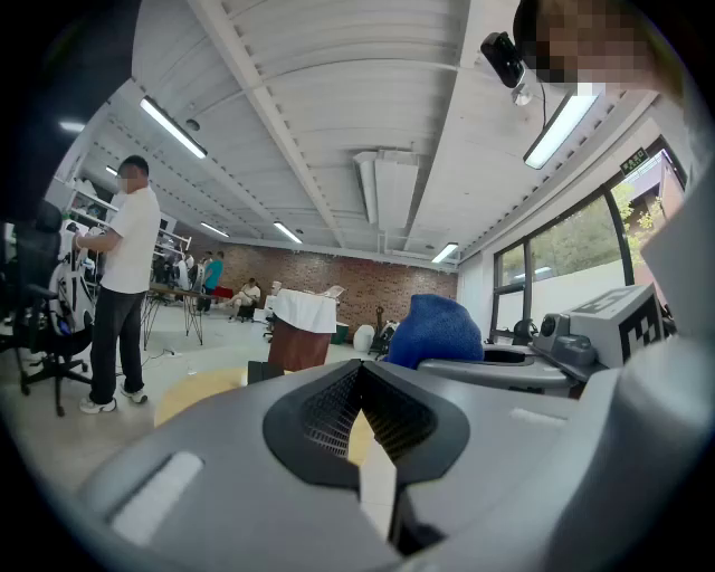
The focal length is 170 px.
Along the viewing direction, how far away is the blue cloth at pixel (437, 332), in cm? 12.0 cm.
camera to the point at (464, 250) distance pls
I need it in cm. 391.4 cm.
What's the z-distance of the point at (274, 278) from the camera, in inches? 194.6 in.
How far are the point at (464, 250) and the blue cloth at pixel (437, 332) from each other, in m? 4.693 m.
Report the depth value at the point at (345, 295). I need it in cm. 462.9 cm.
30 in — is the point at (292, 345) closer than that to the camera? No.
